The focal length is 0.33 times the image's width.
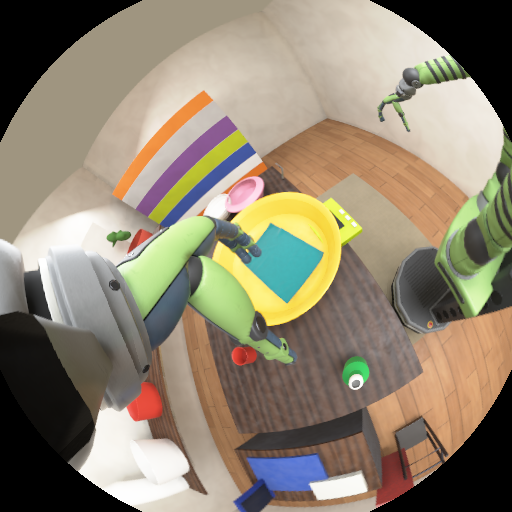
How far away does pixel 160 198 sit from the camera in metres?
2.15

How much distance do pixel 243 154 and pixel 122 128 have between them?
2115 millimetres

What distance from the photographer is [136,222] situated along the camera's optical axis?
2.42m

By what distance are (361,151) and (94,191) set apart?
415.7cm

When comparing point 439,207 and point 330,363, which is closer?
point 330,363

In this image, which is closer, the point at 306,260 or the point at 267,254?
the point at 306,260

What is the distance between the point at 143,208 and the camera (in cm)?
214.1

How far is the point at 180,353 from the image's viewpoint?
1823 millimetres

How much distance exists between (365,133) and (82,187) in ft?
15.07

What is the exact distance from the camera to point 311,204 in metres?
0.75

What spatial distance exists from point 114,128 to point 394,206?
13.034 feet

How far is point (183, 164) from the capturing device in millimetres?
1914

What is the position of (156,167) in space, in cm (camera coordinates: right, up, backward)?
(-134.4, 119.5, -178.4)

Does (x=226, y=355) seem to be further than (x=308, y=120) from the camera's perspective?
No

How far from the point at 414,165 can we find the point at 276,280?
2.25m

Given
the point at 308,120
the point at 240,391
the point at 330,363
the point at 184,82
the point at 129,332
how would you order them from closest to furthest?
1. the point at 129,332
2. the point at 330,363
3. the point at 240,391
4. the point at 184,82
5. the point at 308,120

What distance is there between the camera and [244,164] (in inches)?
87.43

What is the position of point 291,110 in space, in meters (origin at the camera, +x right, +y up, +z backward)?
(0.645, 2.642, -2.213)

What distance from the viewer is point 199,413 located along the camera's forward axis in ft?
4.44

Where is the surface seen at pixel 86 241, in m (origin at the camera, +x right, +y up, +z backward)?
(-1.529, 0.131, -0.967)

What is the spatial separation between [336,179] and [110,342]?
7.356ft

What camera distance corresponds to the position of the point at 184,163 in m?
1.91

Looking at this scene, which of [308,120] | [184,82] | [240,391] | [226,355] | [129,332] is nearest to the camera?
[129,332]
